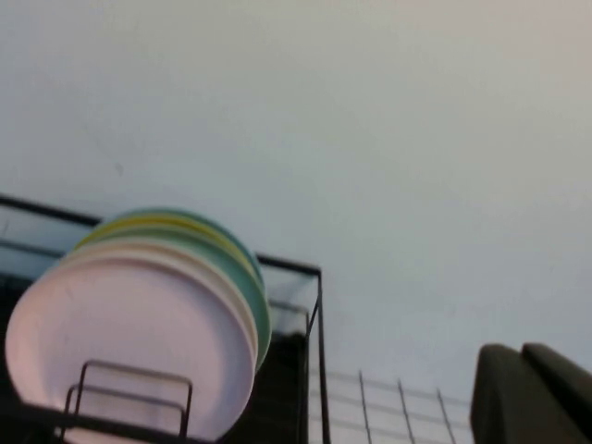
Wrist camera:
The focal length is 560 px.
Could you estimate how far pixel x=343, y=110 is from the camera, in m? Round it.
0.48 m
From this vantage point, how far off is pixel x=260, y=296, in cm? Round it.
44 cm
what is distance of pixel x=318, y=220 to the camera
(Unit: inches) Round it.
21 in
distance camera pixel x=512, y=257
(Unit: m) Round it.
0.54 m
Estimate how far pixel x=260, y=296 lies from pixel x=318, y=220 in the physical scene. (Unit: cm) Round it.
12 cm
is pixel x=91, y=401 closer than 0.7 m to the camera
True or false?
true
